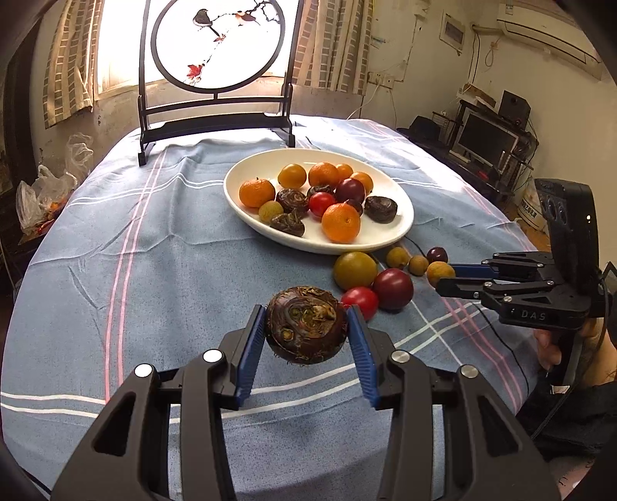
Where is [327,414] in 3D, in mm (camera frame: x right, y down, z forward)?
(15, 112, 136)

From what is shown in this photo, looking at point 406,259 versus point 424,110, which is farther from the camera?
point 424,110

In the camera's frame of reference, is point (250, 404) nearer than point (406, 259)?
Yes

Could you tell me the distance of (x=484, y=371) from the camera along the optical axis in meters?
0.154

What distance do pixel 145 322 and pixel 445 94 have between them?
6.432 ft

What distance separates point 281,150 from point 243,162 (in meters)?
0.080

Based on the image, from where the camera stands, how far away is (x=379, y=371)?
69 millimetres

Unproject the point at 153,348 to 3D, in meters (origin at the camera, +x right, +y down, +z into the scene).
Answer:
(-0.121, 0.076, 0.149)

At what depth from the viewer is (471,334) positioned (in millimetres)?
192

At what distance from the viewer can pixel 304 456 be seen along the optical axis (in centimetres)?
10.8

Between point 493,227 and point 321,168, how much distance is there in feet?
1.218

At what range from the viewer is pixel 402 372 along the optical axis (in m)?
0.066

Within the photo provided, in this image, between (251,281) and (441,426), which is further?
(251,281)

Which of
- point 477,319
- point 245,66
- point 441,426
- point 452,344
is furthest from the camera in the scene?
point 245,66

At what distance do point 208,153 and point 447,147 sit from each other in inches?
54.52

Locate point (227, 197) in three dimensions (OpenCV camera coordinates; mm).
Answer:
(-88, -63, 253)

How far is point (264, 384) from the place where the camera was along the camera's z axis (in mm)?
148

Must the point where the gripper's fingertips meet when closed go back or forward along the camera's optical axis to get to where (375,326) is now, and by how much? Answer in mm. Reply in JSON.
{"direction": "forward", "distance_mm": 67}

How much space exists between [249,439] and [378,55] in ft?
5.295

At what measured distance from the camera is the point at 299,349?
102mm

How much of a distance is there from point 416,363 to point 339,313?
0.049 m

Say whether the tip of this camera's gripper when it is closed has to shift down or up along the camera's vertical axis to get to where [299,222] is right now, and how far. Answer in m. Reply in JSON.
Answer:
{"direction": "up", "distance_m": 0.067}

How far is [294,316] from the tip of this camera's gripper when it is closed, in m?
0.024

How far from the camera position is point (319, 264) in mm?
243

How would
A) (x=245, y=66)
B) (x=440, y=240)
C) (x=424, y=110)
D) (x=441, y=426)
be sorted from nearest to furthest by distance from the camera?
1. (x=441, y=426)
2. (x=440, y=240)
3. (x=245, y=66)
4. (x=424, y=110)

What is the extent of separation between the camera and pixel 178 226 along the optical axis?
0.802 feet

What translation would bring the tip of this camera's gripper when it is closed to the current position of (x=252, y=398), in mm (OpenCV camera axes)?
(-37, 66, 8)
